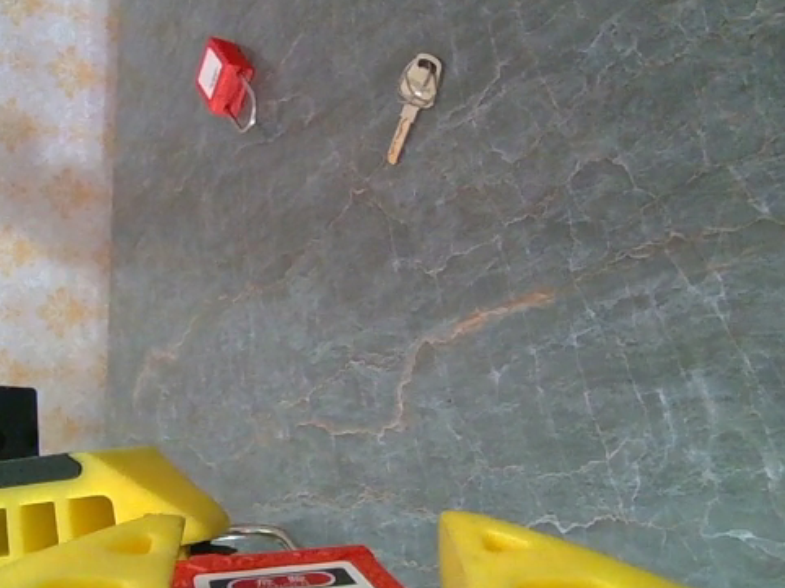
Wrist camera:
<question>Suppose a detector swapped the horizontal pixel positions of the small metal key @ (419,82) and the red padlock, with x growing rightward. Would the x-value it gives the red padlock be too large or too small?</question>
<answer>too large</answer>
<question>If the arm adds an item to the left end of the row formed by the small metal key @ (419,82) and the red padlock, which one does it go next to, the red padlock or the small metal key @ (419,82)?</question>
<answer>the red padlock</answer>
